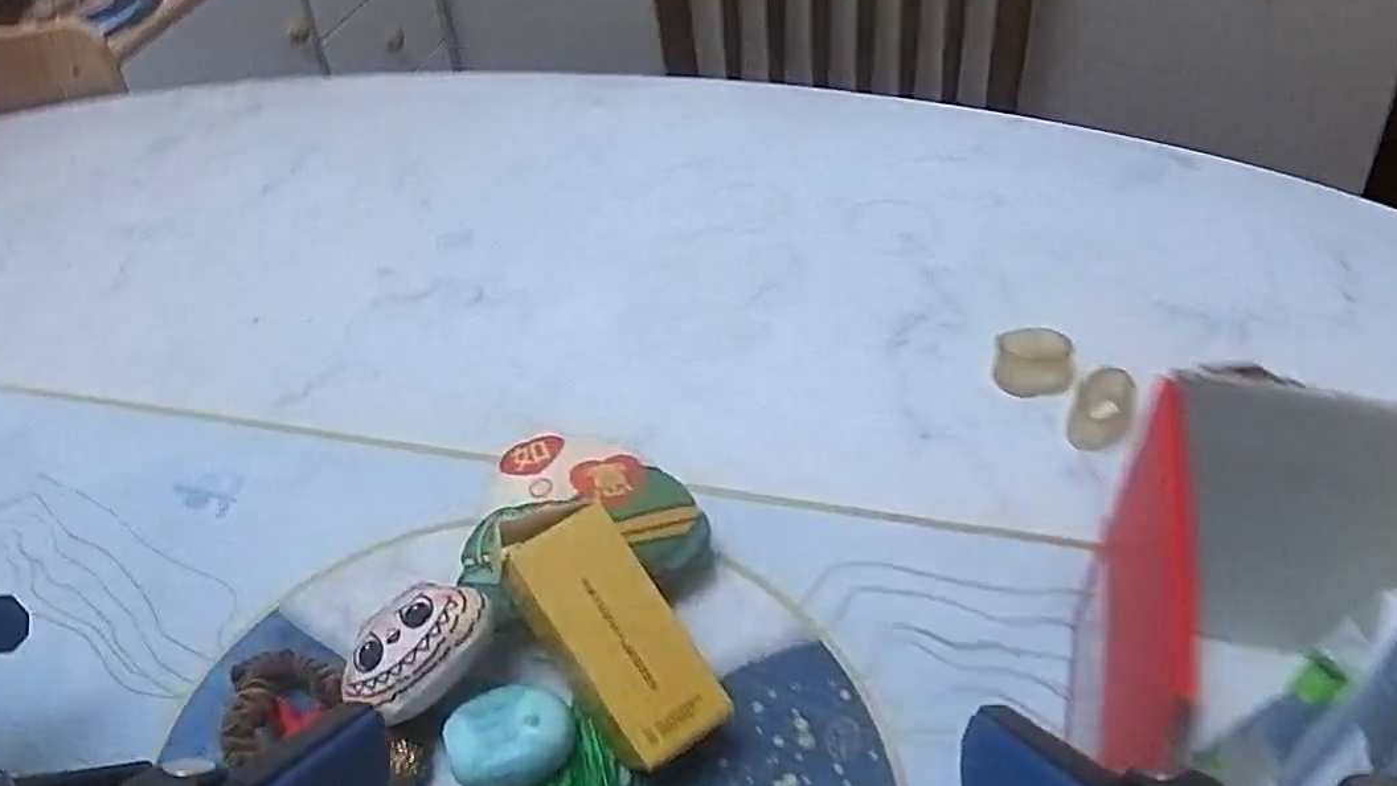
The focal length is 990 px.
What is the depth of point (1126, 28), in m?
1.047
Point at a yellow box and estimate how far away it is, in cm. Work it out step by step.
Pixel: (581, 589)
Endpoints: (544, 531), (686, 748)
Span in pixels = sqrt((686 - 544)**2 + (748 - 531)**2) = 259 px
Real span ~ 7.1 cm
Depth = focal length * real span / span in pixels = 990 * 7.1 / 259 = 27.1 cm
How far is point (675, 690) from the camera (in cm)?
26.8
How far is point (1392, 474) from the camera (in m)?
0.222
